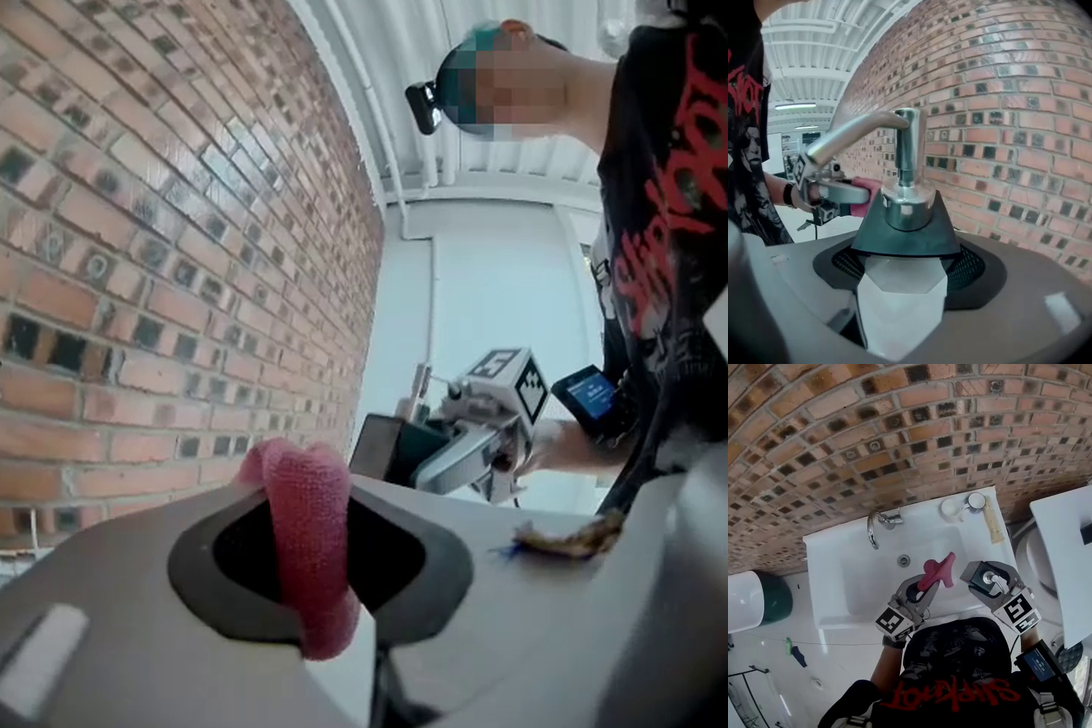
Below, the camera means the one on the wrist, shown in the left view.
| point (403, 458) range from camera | 6.9 inches |
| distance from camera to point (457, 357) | 50.3 inches |
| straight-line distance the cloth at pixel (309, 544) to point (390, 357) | 52.6 inches |
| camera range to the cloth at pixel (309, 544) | 2.8 inches |
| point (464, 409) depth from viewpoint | 9.4 inches |
